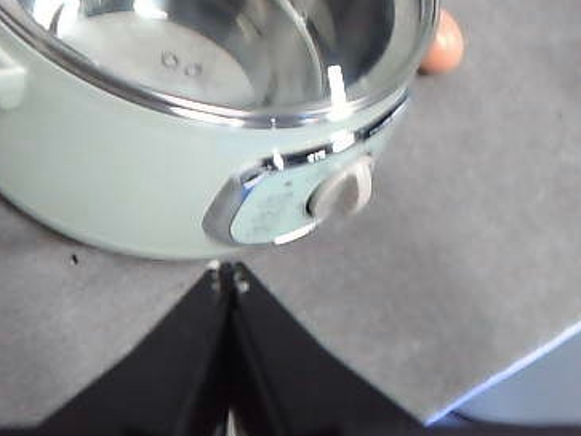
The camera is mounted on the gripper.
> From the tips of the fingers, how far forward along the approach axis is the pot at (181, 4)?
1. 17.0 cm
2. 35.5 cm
2
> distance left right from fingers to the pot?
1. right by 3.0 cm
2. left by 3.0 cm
2
